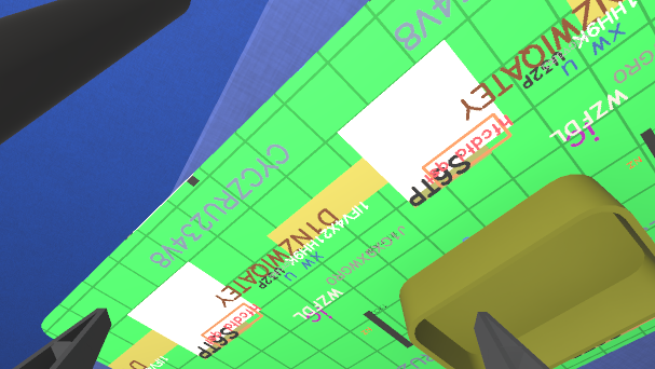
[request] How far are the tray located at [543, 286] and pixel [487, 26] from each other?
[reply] 18 centimeters
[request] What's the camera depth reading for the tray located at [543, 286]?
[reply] 29 centimeters
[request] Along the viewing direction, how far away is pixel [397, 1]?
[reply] 20 centimeters
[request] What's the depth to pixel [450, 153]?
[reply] 24 centimeters
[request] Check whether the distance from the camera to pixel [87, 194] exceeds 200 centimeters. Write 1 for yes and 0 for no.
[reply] 0
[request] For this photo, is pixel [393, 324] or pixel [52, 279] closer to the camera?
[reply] Pixel [393, 324]
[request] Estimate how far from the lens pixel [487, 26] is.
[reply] 20 centimeters
